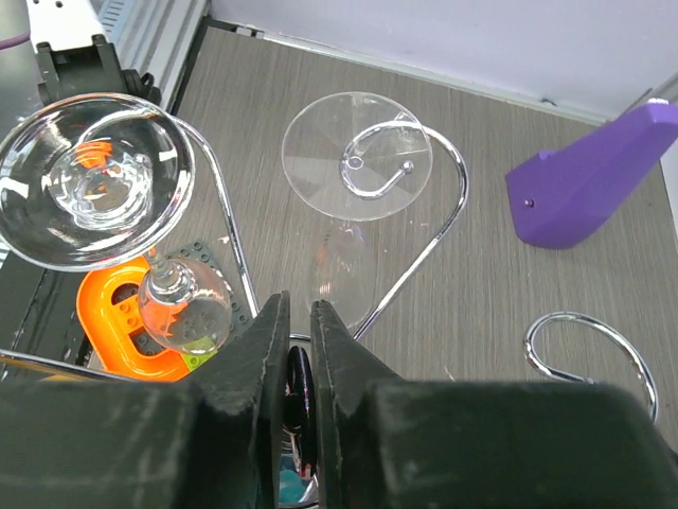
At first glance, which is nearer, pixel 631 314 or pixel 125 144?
pixel 125 144

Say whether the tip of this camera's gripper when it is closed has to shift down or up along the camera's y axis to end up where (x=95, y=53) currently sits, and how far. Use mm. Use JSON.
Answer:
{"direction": "up", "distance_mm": 200}

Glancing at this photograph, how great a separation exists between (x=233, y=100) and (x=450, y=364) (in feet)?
1.399

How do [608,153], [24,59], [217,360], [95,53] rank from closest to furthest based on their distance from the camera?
1. [217,360]
2. [95,53]
3. [608,153]
4. [24,59]

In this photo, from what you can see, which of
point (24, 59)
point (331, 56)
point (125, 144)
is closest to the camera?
point (125, 144)

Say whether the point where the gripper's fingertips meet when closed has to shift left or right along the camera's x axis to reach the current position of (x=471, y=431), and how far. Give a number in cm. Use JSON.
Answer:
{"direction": "right", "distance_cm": 2.3}

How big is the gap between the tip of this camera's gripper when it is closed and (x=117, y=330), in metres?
0.344

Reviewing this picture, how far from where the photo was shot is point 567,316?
0.578 meters

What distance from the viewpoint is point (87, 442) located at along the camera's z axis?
0.031m

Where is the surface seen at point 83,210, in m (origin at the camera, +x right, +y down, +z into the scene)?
(-0.086, -0.015, 0.147)

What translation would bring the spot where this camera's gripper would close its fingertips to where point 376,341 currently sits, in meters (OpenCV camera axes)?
(0.054, 0.079, 0.361)

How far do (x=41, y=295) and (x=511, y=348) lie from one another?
51.5cm

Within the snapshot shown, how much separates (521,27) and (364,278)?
17.77 inches

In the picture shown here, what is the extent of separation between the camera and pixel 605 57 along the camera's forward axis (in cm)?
71.0

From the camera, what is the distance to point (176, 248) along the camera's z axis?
19.56 inches

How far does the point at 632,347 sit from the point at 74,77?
2.243 feet

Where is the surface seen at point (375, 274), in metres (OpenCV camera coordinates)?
(0.042, 0.023, 0.542)

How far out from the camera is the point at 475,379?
1.703 ft

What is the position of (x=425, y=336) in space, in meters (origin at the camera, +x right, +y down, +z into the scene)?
(0.096, 0.093, 0.525)

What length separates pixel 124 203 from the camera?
15.0 centimetres

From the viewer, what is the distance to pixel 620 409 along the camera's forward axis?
3.5 cm

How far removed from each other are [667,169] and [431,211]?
1.371 feet

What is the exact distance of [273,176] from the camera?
0.564 metres

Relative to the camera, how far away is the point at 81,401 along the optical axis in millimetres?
33

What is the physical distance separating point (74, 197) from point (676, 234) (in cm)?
78.1

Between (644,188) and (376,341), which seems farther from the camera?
(644,188)

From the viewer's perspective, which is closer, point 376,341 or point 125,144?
point 125,144
